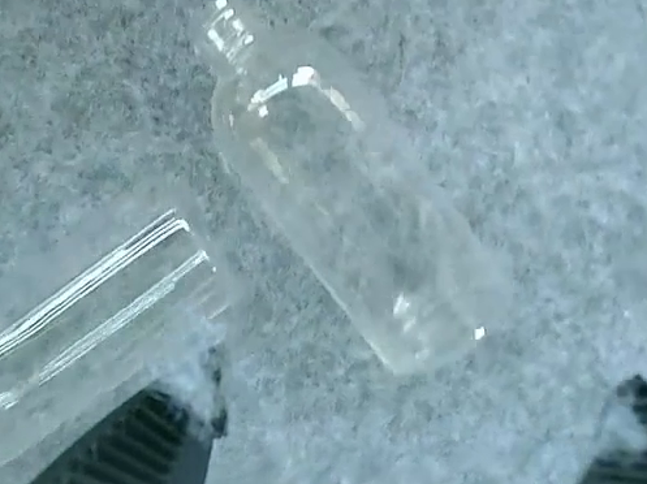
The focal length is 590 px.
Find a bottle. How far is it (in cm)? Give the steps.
Position in the image: (306, 139)
Edge pixels: (207, 12), (472, 345)
Size in the image = sqrt((472 - 207)^2 + (345 - 12)^2) = 426 px
True size ≈ 13.4 cm
Depth = focal length * true size / size in the image = 590 * 13.4 / 426 = 18.6 cm
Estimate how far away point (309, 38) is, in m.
0.182
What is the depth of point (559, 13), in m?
0.184
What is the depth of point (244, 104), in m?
0.182
